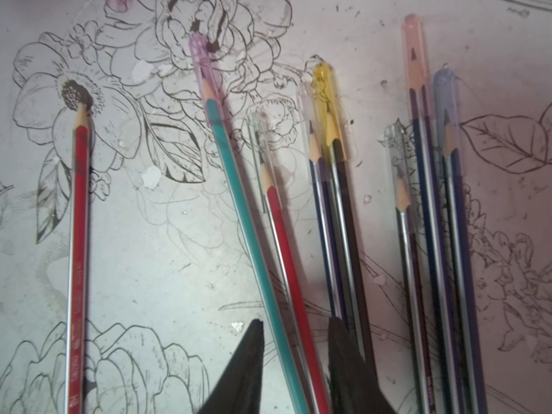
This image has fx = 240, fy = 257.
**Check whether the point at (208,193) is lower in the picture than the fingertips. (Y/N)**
N.

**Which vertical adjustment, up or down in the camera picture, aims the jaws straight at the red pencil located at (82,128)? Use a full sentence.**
Shift up, then it points at the red pencil located at (82,128).

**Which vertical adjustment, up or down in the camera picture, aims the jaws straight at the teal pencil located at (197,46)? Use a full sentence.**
Shift up, then it points at the teal pencil located at (197,46).

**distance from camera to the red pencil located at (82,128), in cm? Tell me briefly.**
The camera is 13.4cm from the red pencil located at (82,128).

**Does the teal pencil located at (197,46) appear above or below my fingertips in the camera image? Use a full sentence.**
The teal pencil located at (197,46) appears above the fingertips in the camera image.

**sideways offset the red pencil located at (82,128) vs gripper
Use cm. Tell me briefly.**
Approximately 12.0cm to the left.

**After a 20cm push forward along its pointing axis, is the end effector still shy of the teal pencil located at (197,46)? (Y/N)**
N

